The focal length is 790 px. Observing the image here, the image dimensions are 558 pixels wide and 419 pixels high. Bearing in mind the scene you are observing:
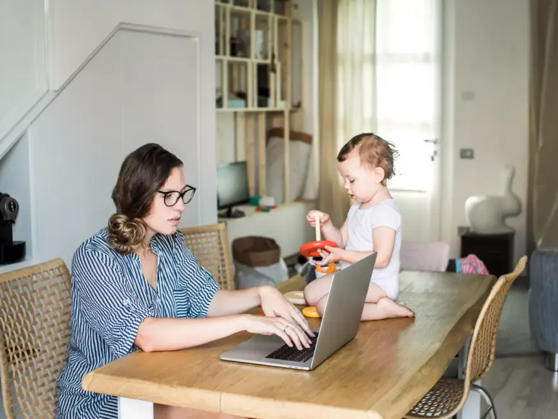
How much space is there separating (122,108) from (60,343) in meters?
1.45

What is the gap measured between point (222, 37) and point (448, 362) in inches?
169

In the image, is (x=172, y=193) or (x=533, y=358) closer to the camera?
(x=172, y=193)

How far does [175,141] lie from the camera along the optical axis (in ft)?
12.6

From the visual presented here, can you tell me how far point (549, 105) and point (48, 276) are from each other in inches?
193

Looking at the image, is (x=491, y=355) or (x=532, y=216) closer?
(x=491, y=355)

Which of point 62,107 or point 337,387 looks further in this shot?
point 62,107

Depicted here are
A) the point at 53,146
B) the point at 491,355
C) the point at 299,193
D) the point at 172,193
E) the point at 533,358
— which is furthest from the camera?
the point at 299,193

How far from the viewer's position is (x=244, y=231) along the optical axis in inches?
234

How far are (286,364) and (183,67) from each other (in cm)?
232

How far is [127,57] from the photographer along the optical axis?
3.53 meters

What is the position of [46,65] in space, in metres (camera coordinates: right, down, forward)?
(-0.89, -0.55, 3.03)

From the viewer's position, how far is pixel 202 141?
398cm

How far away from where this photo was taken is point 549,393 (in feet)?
12.4

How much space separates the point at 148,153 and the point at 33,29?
3.70 feet

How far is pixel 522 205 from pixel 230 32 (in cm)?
277

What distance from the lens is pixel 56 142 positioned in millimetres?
3113

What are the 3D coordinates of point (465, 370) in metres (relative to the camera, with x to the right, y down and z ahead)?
(0.58, 0.50, 2.44)

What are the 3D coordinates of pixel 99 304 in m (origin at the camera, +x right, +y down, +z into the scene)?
(-0.46, 0.24, 2.01)

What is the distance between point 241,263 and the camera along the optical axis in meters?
5.36

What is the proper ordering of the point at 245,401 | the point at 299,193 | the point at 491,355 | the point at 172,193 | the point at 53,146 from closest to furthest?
1. the point at 245,401
2. the point at 172,193
3. the point at 491,355
4. the point at 53,146
5. the point at 299,193

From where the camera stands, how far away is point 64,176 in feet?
10.4

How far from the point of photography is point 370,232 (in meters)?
2.45
